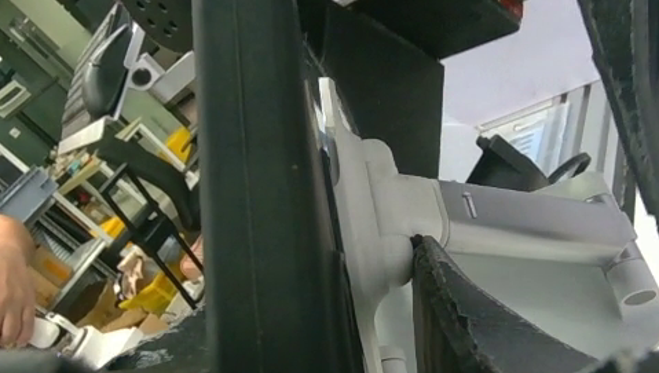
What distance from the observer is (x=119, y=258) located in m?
3.299

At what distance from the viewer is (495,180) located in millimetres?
411

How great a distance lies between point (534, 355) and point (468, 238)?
8.4 centimetres

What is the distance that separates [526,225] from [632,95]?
0.047 m

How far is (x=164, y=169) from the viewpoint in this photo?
10.005ft

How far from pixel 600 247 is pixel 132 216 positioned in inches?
111.26

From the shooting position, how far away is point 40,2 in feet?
16.341

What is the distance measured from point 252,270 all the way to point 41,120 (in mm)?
5405

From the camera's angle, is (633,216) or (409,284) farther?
(633,216)

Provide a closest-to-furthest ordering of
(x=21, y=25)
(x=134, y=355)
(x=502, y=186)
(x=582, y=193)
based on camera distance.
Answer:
(x=134, y=355), (x=582, y=193), (x=502, y=186), (x=21, y=25)

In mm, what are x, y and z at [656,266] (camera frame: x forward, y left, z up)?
(432, -246, -60)

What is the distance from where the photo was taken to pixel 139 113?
5053 mm

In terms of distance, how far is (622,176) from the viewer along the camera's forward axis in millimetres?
525

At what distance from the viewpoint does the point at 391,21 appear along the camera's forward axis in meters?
0.211

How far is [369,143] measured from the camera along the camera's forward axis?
146 mm

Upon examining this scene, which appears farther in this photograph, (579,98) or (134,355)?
(579,98)

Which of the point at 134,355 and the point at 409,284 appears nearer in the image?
the point at 134,355

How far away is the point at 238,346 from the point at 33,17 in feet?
18.412

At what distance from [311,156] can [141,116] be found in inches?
205.22

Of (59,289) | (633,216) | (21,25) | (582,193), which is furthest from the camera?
(21,25)

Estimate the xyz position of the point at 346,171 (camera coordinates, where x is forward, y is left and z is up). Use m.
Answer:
(0.134, -0.004, 0.003)

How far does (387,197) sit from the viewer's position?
14.3cm

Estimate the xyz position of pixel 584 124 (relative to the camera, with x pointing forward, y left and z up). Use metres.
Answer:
(0.622, -0.274, 0.066)
